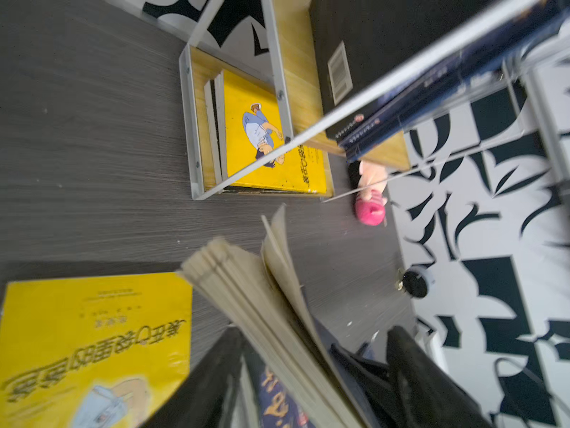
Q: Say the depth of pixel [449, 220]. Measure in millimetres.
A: The depth of pixel [449, 220] is 741 mm.
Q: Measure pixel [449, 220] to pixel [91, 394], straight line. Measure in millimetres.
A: Pixel [91, 394] lies at a distance from pixel [449, 220] of about 886 mm.
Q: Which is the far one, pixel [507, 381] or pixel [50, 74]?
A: Depth comparison of pixel [507, 381] and pixel [50, 74]: the farther is pixel [507, 381].
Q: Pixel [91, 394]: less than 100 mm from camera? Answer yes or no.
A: No.
